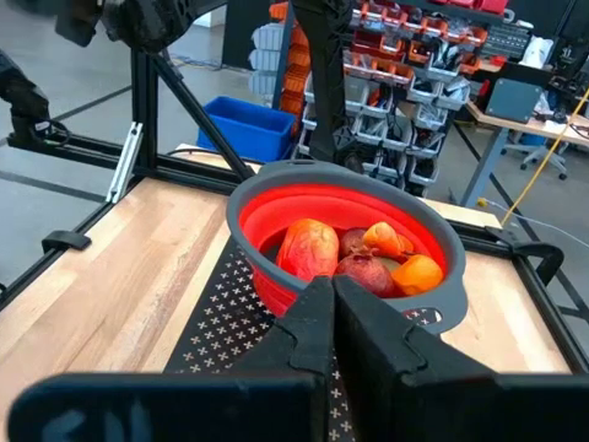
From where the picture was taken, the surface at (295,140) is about 9 feet away.
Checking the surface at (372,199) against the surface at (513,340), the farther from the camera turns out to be the surface at (513,340).
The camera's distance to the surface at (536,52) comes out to 11 feet.
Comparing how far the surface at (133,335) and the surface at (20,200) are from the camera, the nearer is the surface at (133,335).
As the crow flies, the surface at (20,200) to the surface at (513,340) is 8 feet.
